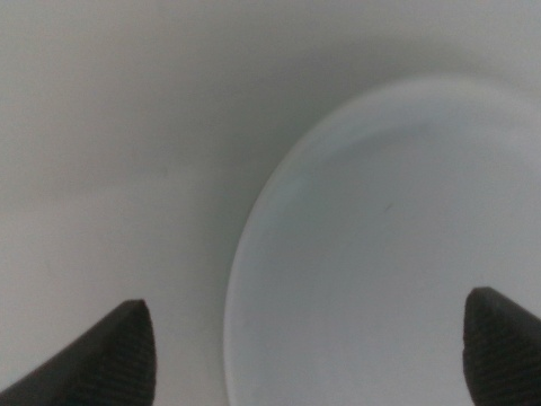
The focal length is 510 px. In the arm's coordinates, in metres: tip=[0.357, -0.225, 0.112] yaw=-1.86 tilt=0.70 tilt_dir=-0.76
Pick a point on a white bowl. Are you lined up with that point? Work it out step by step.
White bowl: at (431, 248)
Spot straight below the gripper: (237, 337)
Offset right in the picture ≈ 0.086 m
Offset up in the picture ≈ 0.035 m
Picture right, in the arm's axes = (cos(yaw), sin(yaw)) = (cos(-1.86), sin(-1.86)) = (-0.285, -0.958)
Picture up, in the arm's axes = (-sin(yaw), cos(yaw)) = (0.958, -0.285)
Move = offset right · picture right + offset up · picture up = 0.086 · (-0.285, -0.958) + 0.035 · (0.958, -0.285) = (0.009, -0.092) m
Target = tip + move = (0.357, -0.225) + (0.009, -0.092) = (0.366, -0.317) m
Length of the move = √(0.009² + (-0.092)²) = 0.092 m
Lined up (within 0.02 m)? 0.092 ≥ 0.02, so no
